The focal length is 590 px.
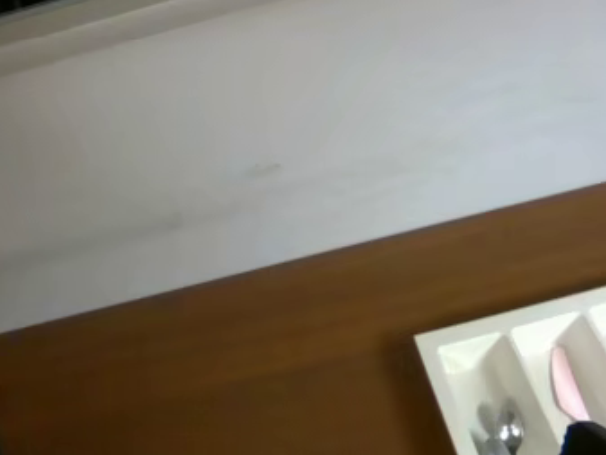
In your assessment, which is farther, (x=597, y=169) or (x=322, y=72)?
(x=597, y=169)

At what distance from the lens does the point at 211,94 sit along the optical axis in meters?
0.572

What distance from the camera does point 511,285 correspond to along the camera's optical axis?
70.1 centimetres

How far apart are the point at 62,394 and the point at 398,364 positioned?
0.412 meters

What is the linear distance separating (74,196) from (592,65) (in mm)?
573

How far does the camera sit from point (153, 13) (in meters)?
0.507

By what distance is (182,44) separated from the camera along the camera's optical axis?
0.530 metres

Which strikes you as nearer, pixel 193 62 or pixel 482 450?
pixel 193 62

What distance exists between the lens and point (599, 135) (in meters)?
0.712

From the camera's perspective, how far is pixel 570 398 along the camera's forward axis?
0.596m

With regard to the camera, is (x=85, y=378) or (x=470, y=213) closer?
(x=85, y=378)

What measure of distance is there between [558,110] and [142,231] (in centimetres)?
49.6

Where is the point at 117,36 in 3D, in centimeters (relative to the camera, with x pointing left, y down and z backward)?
(16.3, -16.7, -51.4)

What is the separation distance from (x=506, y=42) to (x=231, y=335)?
0.450 meters

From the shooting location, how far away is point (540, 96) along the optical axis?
65.0 cm

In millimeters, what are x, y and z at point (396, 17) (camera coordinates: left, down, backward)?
(-86, -194, -549)

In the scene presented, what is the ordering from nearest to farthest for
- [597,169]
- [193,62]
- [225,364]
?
[193,62], [225,364], [597,169]

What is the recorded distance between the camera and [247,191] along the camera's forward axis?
2.210 feet

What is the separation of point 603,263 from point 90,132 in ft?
1.960

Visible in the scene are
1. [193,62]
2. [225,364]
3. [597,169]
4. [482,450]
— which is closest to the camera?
[193,62]

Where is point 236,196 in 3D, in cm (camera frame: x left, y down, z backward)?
(7.7, -3.5, -67.5)

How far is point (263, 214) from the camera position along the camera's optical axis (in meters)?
0.705

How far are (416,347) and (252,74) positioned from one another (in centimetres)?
35.0
